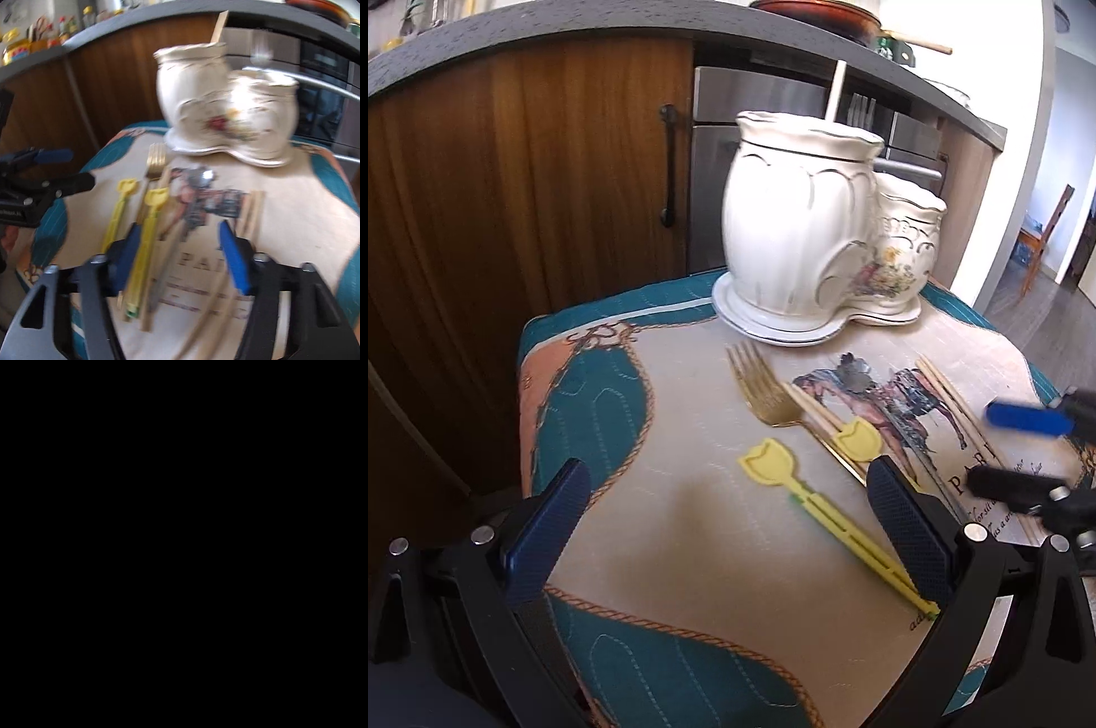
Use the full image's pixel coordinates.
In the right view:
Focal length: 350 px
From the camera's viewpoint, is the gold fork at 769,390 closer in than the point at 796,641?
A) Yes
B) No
B
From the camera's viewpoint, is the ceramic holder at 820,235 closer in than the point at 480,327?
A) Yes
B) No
A
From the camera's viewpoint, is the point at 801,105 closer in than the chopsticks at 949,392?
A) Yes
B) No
B
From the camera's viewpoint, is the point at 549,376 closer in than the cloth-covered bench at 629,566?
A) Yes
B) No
B
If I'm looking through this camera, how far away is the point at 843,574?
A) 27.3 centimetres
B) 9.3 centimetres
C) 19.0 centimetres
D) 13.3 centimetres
D
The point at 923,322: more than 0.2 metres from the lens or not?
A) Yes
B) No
A
